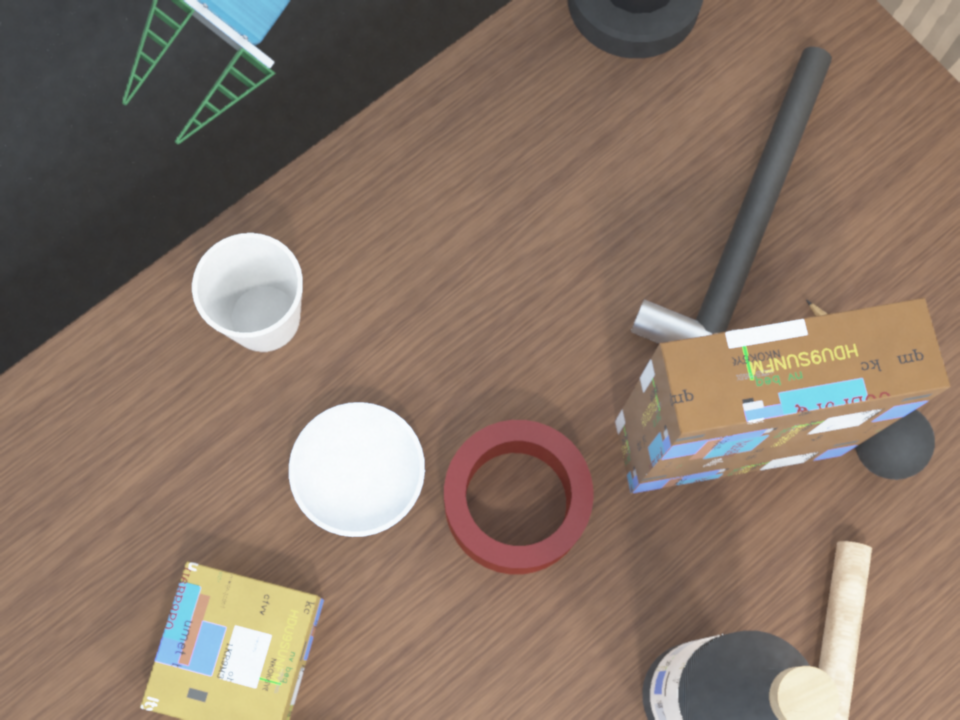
Prompt: Length of the straight line joining the spot at [255, 679] and the cup near [250, 291], in cm? Leave out the unit.
Response: 29.7

Prompt: Depth reading at the cup near [250, 291], in cm? Leave out the unit.
Response: 96.0

Prompt: Between the ball near [899, 448] and the box near [232, 648], what's the distance, in cm? Leave out the unit.
Response: 49.3

Prompt: Estimate the distance between the camera and the hammer near [748, 215]. Report lengths in cm. Leave out the unit.
Response: 96.1

Prompt: depth of the box near [232, 648]
Report lengths in cm. Leave out the unit.
Response: 84.9

Prompt: Compute the norm of the vector from the spot at [287, 326] to the hammer near [748, 215]. Report lengths in cm. Leave out the unit.
Response: 36.7

Prompt: So is the ball near [899, 448] further from the camera than 200 cm, would you say? Answer yes or no.
Response: no

